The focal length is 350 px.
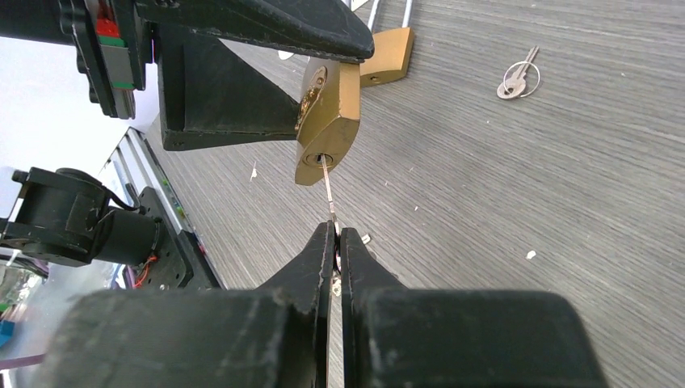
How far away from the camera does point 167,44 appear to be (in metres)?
0.171

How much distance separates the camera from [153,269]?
0.409 metres

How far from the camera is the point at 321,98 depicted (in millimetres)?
144

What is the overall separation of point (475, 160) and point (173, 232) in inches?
14.05

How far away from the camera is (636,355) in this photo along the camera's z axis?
0.533 feet

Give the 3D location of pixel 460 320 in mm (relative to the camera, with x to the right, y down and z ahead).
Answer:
(11, 12, 33)

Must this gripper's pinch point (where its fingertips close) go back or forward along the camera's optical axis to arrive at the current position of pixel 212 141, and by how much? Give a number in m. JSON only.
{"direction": "forward", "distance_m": 0.028}

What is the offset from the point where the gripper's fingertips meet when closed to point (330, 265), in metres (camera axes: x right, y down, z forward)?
(-0.001, 0.003, -0.049)

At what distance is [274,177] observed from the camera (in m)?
0.358

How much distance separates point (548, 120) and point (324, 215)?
18.1 centimetres

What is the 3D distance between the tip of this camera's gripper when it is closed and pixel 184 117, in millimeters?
92

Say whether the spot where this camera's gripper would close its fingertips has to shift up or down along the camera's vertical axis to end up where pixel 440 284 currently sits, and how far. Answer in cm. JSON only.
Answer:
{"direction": "down", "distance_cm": 4.1}

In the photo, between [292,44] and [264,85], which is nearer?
[292,44]

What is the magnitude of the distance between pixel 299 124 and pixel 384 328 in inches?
5.62

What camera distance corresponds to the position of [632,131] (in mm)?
193

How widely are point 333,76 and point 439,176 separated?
0.459ft

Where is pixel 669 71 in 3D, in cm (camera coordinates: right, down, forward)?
(18.1, -6.9, 19.3)

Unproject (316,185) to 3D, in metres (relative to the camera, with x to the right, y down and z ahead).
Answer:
(-0.026, -0.009, 0.319)

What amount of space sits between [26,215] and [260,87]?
11.34 inches

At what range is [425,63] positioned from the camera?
294mm

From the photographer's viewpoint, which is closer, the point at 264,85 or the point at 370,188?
the point at 264,85

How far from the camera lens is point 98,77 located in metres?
0.119

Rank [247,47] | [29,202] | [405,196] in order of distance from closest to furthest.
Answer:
[405,196] < [29,202] < [247,47]

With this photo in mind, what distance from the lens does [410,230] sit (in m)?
0.250

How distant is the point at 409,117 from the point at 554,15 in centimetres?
12.1

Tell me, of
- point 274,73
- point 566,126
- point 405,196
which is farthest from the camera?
point 274,73
